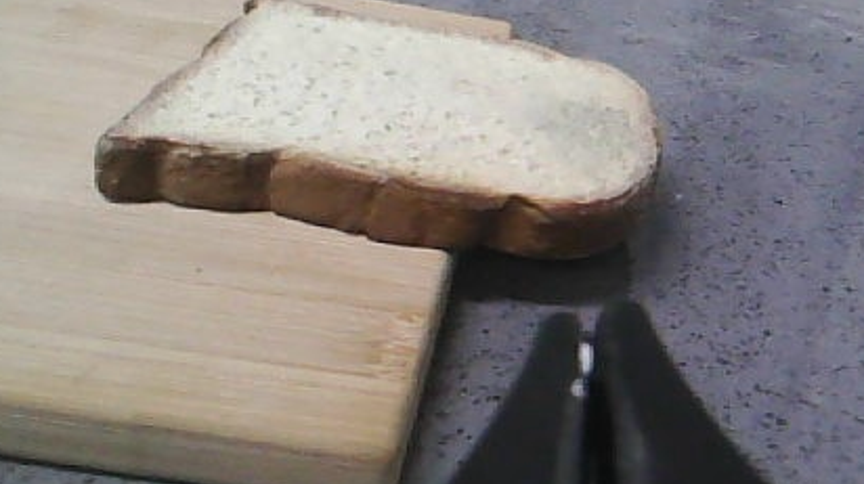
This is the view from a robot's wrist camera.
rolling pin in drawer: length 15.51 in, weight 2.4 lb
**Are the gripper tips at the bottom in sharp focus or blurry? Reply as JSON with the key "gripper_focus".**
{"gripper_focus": "blurry"}

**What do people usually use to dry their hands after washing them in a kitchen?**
A towel.

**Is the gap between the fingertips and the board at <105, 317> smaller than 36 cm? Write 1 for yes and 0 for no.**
1

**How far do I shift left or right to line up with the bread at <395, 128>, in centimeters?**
left: 5.5 cm

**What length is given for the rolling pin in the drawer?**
The rolling pin's length is given as 15.51 in.

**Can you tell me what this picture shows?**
A slice of bread hangs partly over the edge of a light wooden board on a speckled grey surface, with dark gripper tips in the foreground.

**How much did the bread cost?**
Can't tell from the photo.

